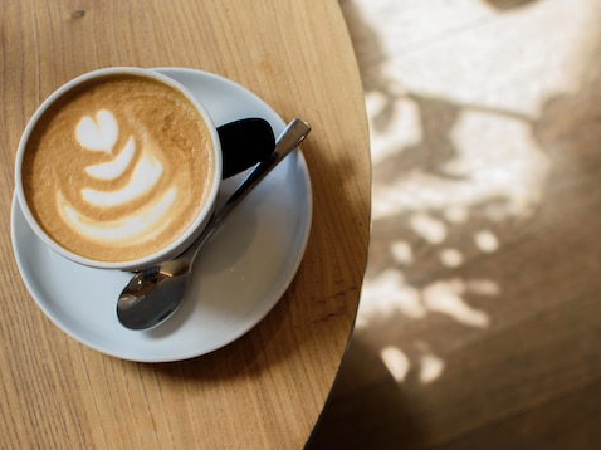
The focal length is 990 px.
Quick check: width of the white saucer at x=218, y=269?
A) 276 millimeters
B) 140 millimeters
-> B) 140 millimeters
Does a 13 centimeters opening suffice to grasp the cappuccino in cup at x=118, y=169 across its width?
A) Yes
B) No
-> A) Yes
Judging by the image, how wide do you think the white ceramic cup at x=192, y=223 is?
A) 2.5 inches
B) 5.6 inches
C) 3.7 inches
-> C) 3.7 inches
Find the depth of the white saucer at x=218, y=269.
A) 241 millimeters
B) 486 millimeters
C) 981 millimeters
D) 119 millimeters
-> B) 486 millimeters
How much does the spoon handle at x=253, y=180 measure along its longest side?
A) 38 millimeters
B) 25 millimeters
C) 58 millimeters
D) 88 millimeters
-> D) 88 millimeters
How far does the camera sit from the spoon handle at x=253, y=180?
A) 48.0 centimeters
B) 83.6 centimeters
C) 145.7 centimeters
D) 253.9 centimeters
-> A) 48.0 centimeters
